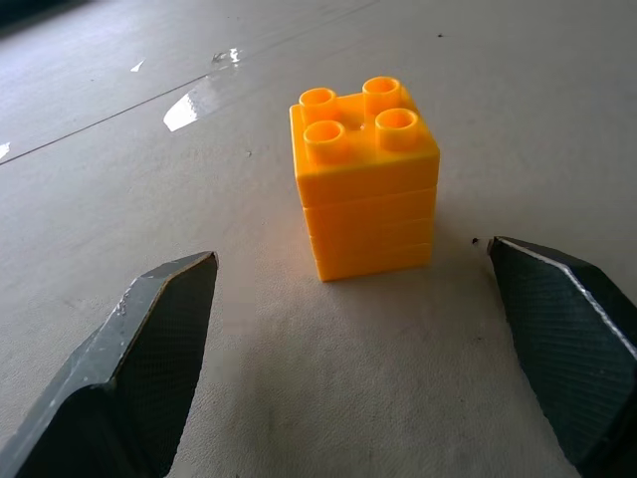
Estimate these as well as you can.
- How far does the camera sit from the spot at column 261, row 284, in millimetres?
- 116 millimetres
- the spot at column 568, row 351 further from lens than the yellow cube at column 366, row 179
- no
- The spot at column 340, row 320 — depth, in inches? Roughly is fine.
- 4 inches
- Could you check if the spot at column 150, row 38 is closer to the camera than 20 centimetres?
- no
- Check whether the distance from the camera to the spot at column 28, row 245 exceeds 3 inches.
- yes
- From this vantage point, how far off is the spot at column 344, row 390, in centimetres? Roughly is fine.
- 9 centimetres
